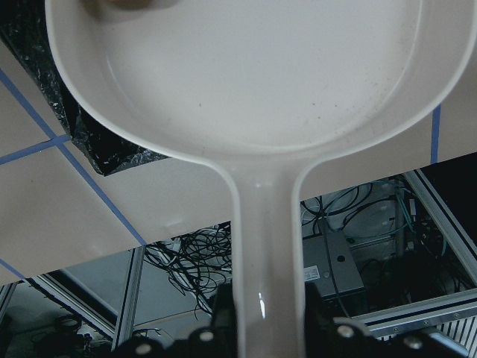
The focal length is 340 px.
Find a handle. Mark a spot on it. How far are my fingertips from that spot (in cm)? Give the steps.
Where the fingertips would meet: at (266, 306), depth ≈ 16.0 cm
Handle: at (267, 253), depth ≈ 14.2 cm
Forward = object depth − fingertip depth = 14.2 − 16.0 = -1.8 cm
Right of the fingertips ≈ -0.1 cm
Down from the fingertips ≈ -2.8 cm
Total distance = √(forward² + right² + down²) = √((-1.8)² + (-0.1)² + (-2.8)²) = 3.3 cm
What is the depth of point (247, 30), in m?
0.203
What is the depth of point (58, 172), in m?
0.471
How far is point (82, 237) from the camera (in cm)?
56.1
